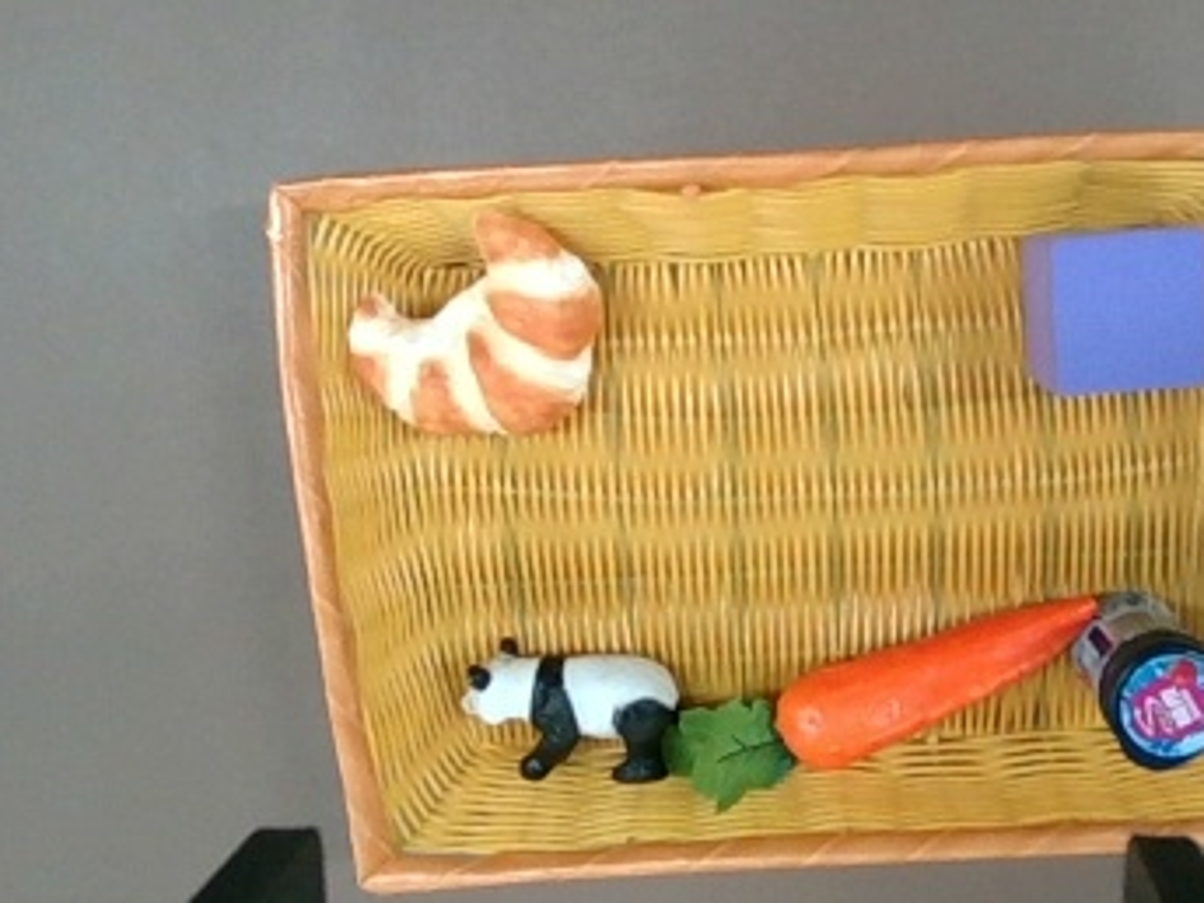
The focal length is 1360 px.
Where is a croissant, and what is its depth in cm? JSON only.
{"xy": [498, 362], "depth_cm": 53.5}
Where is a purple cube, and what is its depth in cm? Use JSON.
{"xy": [1114, 299], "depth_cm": 52.1}
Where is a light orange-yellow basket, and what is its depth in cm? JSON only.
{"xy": [817, 467], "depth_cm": 58.8}
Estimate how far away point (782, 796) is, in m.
0.567
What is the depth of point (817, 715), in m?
0.565
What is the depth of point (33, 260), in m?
0.581
